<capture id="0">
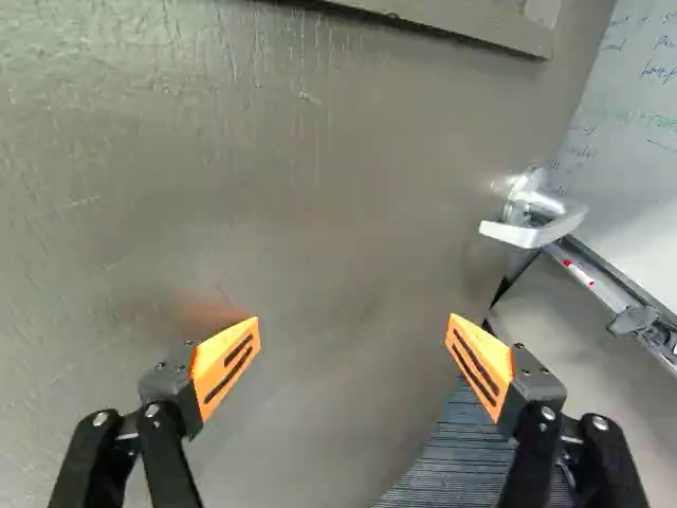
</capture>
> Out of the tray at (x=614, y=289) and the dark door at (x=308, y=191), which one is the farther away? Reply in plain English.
The farther one is the tray.
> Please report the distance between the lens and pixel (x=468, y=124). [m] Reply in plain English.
It's roughly 0.22 m from the lens.
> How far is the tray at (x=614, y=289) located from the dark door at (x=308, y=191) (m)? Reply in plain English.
Just about 0.97 m.
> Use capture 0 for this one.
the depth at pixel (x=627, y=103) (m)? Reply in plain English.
Depth: 0.69 m.
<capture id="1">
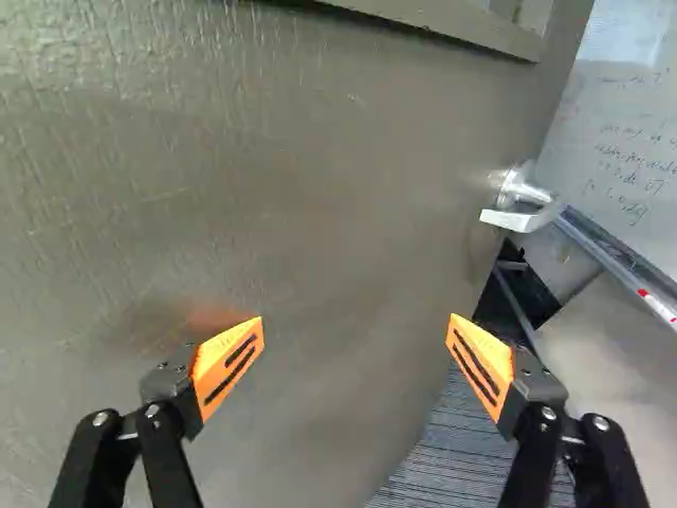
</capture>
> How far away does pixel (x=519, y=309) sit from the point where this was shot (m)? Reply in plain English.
I'd estimate 1.44 m.
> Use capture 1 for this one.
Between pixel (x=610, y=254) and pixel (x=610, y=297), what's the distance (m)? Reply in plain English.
0.31 m or so.
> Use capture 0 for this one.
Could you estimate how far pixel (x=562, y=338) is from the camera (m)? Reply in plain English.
Close to 1.05 m.
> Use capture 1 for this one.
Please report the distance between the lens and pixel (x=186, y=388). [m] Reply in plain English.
It's about 0.11 m away.
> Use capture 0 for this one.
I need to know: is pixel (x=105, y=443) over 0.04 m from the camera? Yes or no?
yes
